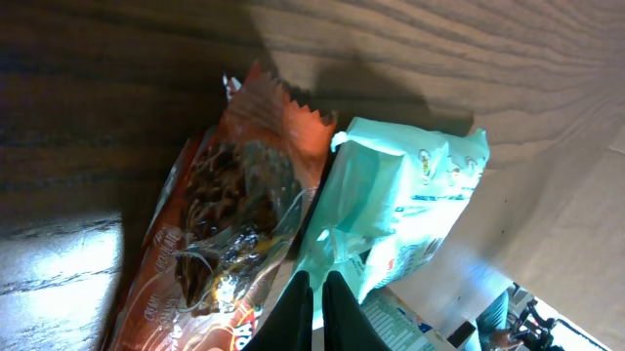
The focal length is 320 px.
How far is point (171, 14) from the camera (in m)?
0.061
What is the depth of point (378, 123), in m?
0.108
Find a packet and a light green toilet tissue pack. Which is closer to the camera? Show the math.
Packet: at (241, 184), depth ~ 7.2 cm
Light green toilet tissue pack: at (406, 171), depth ~ 10.5 cm
Comparison: 7.2 < 10.5
Closer: packet
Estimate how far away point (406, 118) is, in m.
0.130
